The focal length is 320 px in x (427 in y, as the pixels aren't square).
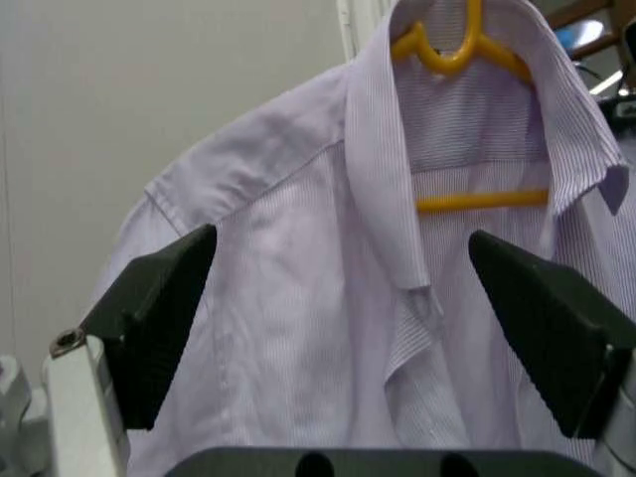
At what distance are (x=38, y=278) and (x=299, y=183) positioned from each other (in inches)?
17.01

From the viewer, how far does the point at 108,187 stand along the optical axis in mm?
546

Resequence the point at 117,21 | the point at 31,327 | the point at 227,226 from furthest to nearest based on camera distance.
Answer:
the point at 117,21
the point at 31,327
the point at 227,226

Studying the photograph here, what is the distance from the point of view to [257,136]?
24.4 cm

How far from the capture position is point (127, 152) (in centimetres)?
58.3

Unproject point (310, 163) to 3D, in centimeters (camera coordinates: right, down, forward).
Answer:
(-0.2, -4.4, 24.7)

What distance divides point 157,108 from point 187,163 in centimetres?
47.5

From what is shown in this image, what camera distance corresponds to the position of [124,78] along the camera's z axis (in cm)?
59.7

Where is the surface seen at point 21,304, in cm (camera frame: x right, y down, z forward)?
(-39.2, 6.4, 42.7)

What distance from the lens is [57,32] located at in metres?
0.524

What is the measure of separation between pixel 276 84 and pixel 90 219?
1.543 ft

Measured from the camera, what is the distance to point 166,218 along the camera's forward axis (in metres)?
0.238

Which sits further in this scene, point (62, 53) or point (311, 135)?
point (62, 53)

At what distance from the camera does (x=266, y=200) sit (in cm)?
24.8

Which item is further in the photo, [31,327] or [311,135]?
[31,327]

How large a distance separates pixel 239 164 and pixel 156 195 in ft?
0.209

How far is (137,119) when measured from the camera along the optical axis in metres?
0.605

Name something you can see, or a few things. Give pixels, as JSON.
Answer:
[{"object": "hanger", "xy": [466, 60]}]
